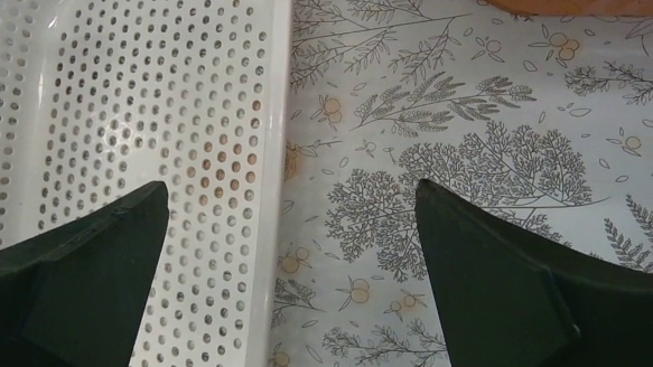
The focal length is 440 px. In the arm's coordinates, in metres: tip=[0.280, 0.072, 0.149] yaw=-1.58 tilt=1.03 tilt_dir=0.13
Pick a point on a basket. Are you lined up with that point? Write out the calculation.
Basket: at (127, 53)
Where the gripper would land, going straight down: (342, 194)
Gap right in the image ≈ -0.155 m
Gap up in the image ≈ 0.102 m
Image right, in the arm's axes = (cos(yaw), sin(yaw)) = (cos(-1.58), sin(-1.58)) = (-0.009, -1.000)
Image up, in the arm's axes = (-sin(yaw), cos(yaw)) = (1.000, -0.009)
Move = gap right · image right + gap up · image up = -0.155 · (-0.009, -1.000) + 0.102 · (1.000, -0.009) = (0.103, 0.154) m
Target = tip + move = (0.280, 0.072) + (0.103, 0.154) = (0.383, 0.226) m
Length of the move = √(0.103² + 0.154²) = 0.185 m
Lined up (within 0.02 m)? 0.185 ≥ 0.02, so no
